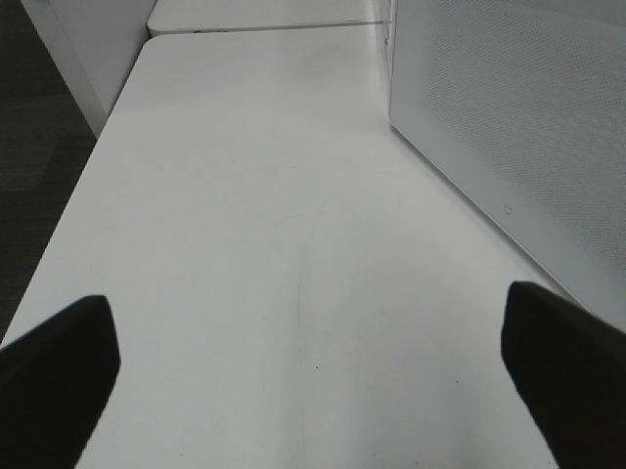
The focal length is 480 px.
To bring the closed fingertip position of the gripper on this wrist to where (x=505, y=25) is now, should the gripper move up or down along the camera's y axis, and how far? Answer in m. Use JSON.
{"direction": "up", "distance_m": 0.164}

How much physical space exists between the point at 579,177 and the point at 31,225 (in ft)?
4.812

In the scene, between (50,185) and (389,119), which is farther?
(50,185)

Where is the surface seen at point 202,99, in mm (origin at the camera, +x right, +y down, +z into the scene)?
(-139, -146, 621)

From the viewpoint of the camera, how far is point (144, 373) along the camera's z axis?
38.4 centimetres

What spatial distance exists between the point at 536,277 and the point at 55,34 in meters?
0.538

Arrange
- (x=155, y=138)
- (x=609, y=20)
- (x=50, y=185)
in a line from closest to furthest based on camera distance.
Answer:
(x=609, y=20), (x=155, y=138), (x=50, y=185)

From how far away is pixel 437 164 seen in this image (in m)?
0.497

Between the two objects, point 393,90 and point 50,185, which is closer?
point 393,90

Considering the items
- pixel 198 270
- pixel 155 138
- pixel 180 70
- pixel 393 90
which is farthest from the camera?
pixel 180 70

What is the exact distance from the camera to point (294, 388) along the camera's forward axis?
367 millimetres

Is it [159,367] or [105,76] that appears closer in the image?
[159,367]

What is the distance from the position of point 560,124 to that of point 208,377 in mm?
317

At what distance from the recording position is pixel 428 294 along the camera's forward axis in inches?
16.18

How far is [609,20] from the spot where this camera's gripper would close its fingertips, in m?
0.268

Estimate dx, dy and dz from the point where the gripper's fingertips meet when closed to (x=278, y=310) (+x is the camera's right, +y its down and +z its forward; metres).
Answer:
(-0.028, 0.051, 0.291)

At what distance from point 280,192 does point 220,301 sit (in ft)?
0.444

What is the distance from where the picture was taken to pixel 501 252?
433 millimetres

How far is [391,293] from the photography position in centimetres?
41.4

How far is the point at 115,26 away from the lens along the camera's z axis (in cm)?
63.9

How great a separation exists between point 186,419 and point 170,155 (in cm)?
30.0

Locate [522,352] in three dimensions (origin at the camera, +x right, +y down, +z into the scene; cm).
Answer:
(4.9, 3.2, 11.3)

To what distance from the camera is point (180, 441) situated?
34.9 centimetres

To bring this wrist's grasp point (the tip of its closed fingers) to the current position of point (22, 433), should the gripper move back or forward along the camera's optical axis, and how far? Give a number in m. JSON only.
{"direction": "back", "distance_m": 0.036}

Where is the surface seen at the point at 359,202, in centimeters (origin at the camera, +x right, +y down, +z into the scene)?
(4.9, -1.0, 48.5)

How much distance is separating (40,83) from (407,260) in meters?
1.932

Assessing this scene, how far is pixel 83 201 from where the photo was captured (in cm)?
51.5
